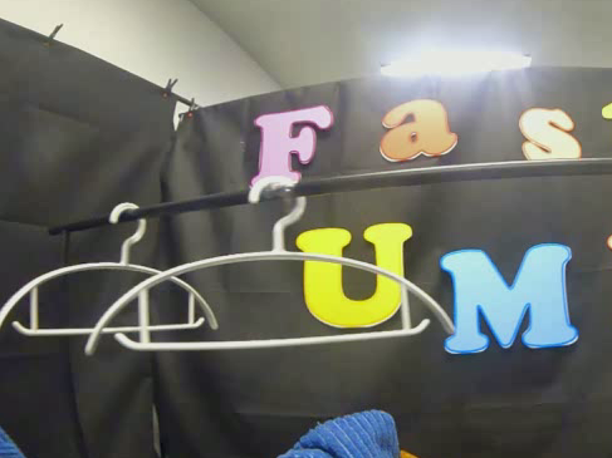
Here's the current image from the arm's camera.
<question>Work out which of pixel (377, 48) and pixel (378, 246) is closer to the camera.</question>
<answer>pixel (378, 246)</answer>
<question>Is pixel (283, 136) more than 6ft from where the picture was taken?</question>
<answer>no</answer>
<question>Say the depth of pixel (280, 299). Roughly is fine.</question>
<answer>3ft</answer>
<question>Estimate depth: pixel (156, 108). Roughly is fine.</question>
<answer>4ft</answer>
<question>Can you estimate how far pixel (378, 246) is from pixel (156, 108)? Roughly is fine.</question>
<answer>3ft</answer>
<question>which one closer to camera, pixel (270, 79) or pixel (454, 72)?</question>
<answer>pixel (454, 72)</answer>
